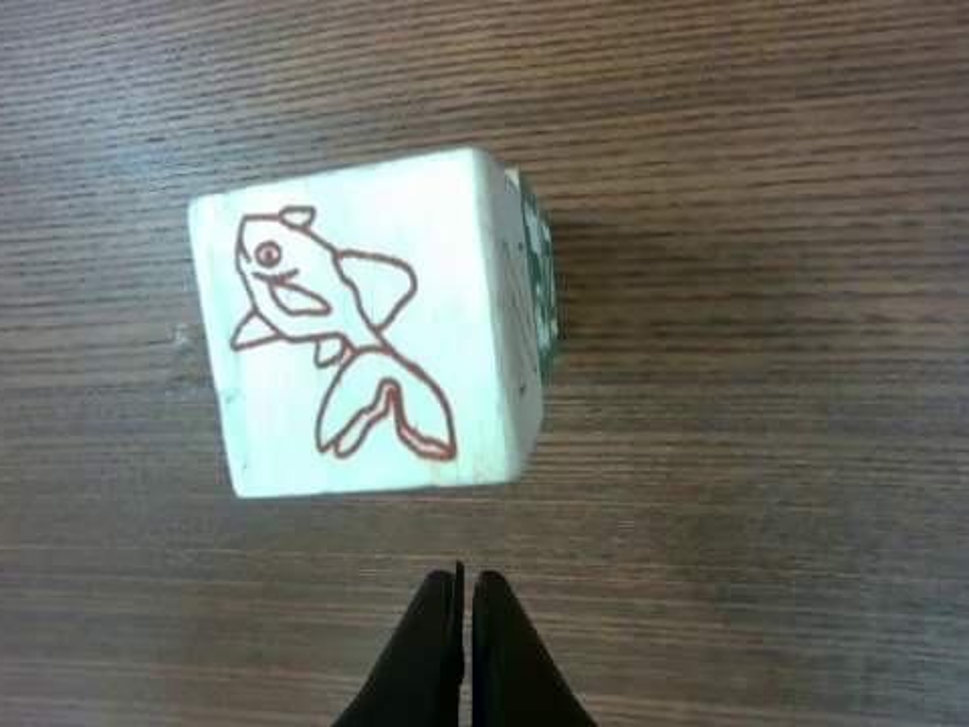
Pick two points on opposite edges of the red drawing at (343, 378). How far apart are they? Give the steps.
Physical size ~ 2.0 cm
Edges: (343, 251), (343, 457)
Size in pixels = 457 - 251 = 206 px
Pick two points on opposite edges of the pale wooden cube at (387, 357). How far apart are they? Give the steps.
Physical size ~ 3.0 cm
Edges: (358, 169), (408, 486)
Size in pixels = sqrt((408 - 358)**2 + (486 - 169)**2) = 321 px
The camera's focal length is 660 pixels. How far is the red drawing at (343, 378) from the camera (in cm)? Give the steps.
Depth = focal length * physical size / size in pixels = 660 * 2.0 / 206 = 6.4 cm
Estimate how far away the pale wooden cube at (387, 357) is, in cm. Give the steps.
Depth = focal length * physical size / size in pixels = 660 * 3.0 / 321 = 6.2 cm
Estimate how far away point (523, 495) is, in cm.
15.4
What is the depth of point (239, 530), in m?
0.171
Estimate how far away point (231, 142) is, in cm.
15.8
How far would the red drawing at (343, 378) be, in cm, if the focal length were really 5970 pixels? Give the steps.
Depth = focal length * physical size / size in pixels = 5970 * 2.0 / 206 = 58.0 cm
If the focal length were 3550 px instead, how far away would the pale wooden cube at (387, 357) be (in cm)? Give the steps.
Depth = focal length * physical size / size in pixels = 3550 * 3.0 / 321 = 33.2 cm
